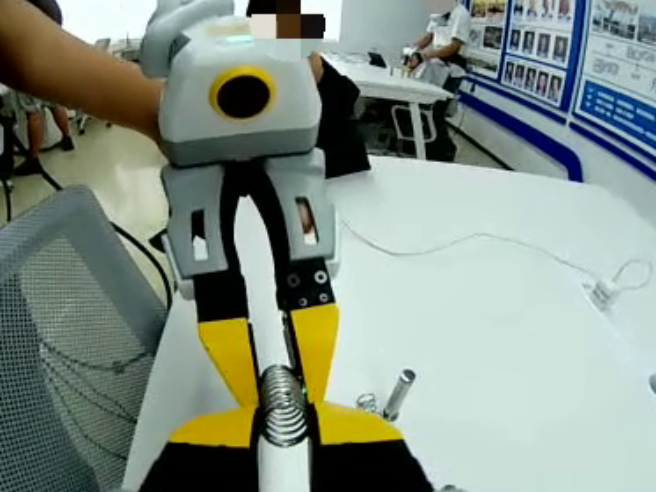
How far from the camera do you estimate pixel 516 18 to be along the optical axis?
2744mm

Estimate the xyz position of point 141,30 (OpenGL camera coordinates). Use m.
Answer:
(-2.265, 2.702, -3.646)

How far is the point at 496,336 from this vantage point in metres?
0.387

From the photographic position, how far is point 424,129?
2.425m

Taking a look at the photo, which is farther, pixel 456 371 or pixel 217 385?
pixel 456 371

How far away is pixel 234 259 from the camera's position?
16.6cm

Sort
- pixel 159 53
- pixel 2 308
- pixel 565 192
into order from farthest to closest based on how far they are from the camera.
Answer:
1. pixel 565 192
2. pixel 2 308
3. pixel 159 53

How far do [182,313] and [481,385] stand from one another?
12.31 inches

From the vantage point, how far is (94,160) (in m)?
2.627

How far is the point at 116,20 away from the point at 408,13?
3.671 m

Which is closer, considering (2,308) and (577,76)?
(2,308)

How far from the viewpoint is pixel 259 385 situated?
139mm

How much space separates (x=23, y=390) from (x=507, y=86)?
3.923 metres

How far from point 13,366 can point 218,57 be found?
0.257 m

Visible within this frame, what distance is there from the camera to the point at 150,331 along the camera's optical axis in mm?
348

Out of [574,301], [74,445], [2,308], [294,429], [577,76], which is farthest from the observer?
[577,76]

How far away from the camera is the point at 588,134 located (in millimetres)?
2156

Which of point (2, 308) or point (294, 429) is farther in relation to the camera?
point (2, 308)

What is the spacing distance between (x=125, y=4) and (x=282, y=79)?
504.4cm

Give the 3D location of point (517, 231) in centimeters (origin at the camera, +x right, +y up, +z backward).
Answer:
(34.5, 2.4, -61.1)

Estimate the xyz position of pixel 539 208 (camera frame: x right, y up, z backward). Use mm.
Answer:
(465, 77, -720)

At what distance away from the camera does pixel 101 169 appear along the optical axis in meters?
2.481

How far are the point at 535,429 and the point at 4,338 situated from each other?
454 mm
